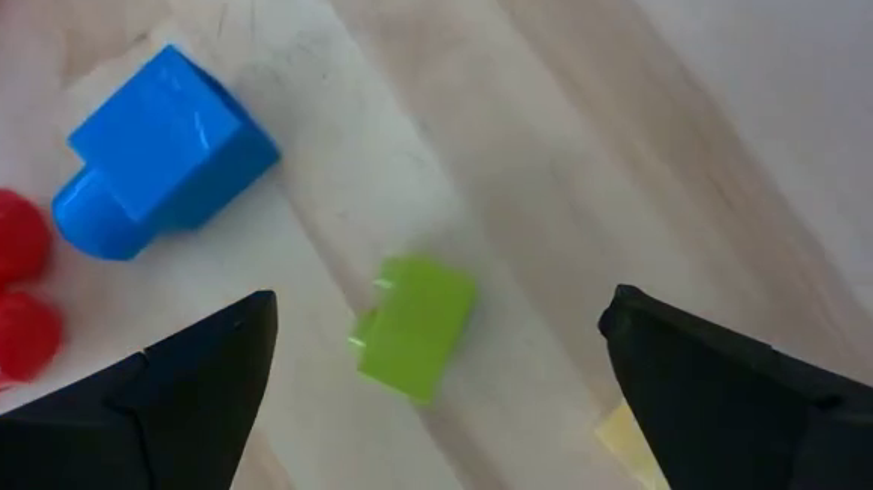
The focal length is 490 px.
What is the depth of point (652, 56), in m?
0.146
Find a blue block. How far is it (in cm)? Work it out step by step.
Position in the image: (162, 147)
Edge pixels: (95, 107), (200, 226)
Apparent size = sqrt((200 - 95)**2 + (226 - 107)**2) = 159 px
Actual size ~ 4.1 cm
Distance from the camera = focal length * actual size / apparent size = 490 * 4.1 / 159 = 12.6 cm
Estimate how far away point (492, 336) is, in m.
0.144
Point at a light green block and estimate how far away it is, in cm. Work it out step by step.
Position in the image: (416, 326)
Edge pixels: (384, 384), (439, 261)
Apparent size = sqrt((439 - 384)**2 + (384 - 261)**2) = 135 px
Actual size ~ 3.6 cm
Distance from the camera = focal length * actual size / apparent size = 490 * 3.6 / 135 = 13.1 cm
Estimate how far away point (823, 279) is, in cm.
13.8
